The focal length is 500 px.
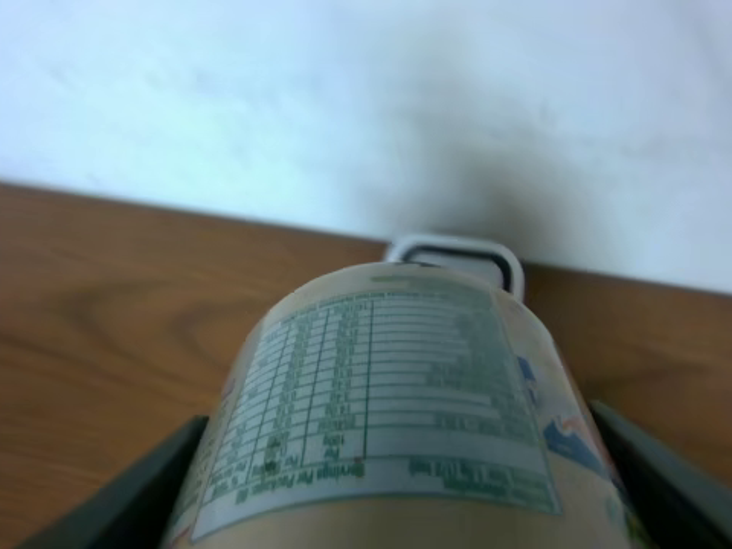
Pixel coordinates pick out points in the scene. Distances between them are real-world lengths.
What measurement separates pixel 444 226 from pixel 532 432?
12.45 inches

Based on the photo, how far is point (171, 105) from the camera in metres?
0.321

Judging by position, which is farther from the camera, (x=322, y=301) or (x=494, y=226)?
(x=494, y=226)

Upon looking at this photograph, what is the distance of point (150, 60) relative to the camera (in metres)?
0.291

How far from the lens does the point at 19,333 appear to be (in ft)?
1.302

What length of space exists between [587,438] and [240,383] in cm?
5.5

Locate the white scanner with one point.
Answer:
(456, 258)

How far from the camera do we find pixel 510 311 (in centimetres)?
8.7

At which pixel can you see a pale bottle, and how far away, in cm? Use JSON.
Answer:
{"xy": [392, 412], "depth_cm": 6.3}

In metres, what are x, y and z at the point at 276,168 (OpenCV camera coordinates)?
(-0.063, -0.076, 0.355)

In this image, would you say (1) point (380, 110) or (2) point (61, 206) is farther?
(2) point (61, 206)

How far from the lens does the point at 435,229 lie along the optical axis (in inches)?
14.90

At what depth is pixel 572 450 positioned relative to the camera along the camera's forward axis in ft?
0.217

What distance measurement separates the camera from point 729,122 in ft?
0.790

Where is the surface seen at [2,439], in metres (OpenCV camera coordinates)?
(-0.258, 0.118, 0.360)

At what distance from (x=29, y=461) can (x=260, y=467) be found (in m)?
0.381

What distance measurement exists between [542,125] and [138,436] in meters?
0.339

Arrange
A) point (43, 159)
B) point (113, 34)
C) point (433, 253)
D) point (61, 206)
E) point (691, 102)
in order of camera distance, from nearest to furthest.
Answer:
point (691, 102) → point (113, 34) → point (433, 253) → point (43, 159) → point (61, 206)

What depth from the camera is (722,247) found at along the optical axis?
0.325m
